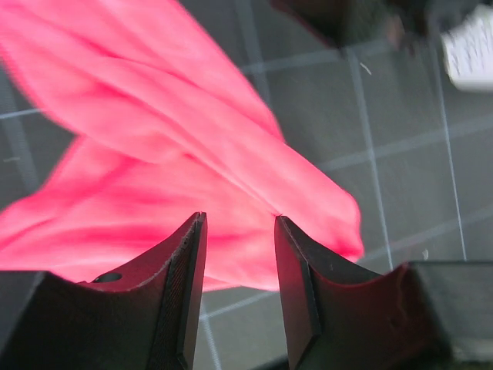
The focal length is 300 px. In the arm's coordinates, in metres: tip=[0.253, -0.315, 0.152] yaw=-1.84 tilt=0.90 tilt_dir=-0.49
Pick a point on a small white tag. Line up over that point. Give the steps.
Small white tag: pixel (467, 44)
Spot straight below the gripper: (204, 205)
Offset right in the picture ≈ 0.263 m
Offset up in the picture ≈ 0.161 m
Picture right, in the arm's axes = (cos(yaw), sin(yaw)) = (cos(-1.84), sin(-1.84)) = (-0.266, -0.964)
Picture up, in the arm's axes = (-sin(yaw), cos(yaw)) = (0.964, -0.266)
Move = offset right × picture right + offset up × picture up = 0.263 × (-0.266, -0.964) + 0.161 × (0.964, -0.266) = (0.085, -0.296) m
Target = tip + move = (0.253, -0.315) + (0.085, -0.296) = (0.338, -0.611) m
Distance to move = √(0.085² + (-0.296)²) = 0.308 m
Lined up before the move (within 0.02 m)? 0.308 ≥ 0.02, so no
